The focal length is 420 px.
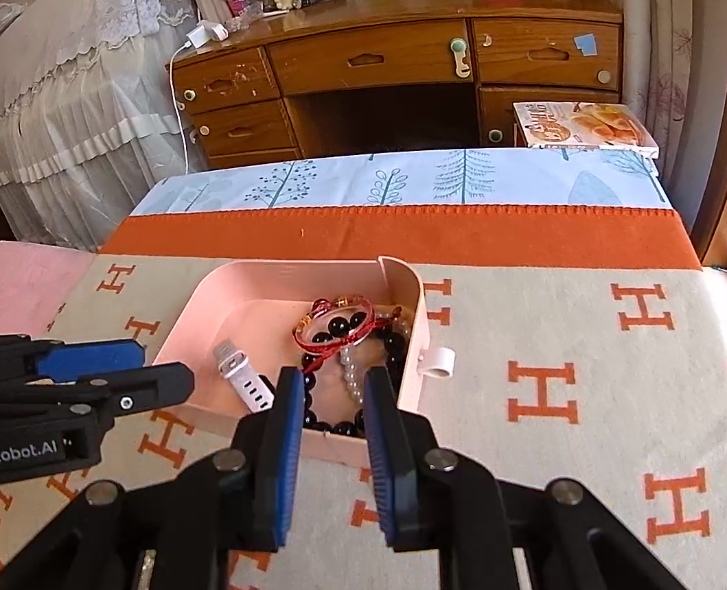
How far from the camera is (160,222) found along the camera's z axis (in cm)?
49.1

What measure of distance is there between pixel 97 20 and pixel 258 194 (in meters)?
1.15

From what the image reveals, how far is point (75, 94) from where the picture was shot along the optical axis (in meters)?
1.04

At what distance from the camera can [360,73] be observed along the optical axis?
901mm

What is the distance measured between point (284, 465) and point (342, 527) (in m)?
0.17

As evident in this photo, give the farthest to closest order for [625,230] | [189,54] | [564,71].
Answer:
[189,54] → [564,71] → [625,230]

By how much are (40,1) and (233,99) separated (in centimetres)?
111.9

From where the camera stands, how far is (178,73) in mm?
988

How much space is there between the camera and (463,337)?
0.29 meters

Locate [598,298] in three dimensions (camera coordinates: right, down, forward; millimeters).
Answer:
(178, 5, 283)

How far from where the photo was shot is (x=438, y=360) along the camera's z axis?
0.816 feet

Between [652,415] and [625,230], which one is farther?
[625,230]

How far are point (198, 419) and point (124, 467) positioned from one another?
0.09m

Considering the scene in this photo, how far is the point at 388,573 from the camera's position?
0.20 meters

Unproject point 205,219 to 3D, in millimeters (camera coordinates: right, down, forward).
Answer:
(-186, -88, 466)

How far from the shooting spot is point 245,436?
0.09 meters

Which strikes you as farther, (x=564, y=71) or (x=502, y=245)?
(x=564, y=71)

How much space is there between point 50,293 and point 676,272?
0.98 meters

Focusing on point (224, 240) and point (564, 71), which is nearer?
point (224, 240)

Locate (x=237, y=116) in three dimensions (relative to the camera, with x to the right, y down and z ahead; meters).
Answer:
(-0.352, -0.505, 1.077)

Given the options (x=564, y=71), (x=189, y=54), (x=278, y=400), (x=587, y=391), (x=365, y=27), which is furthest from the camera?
(x=189, y=54)

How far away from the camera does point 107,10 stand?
0.92 m

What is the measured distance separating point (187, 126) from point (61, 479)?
3.877ft
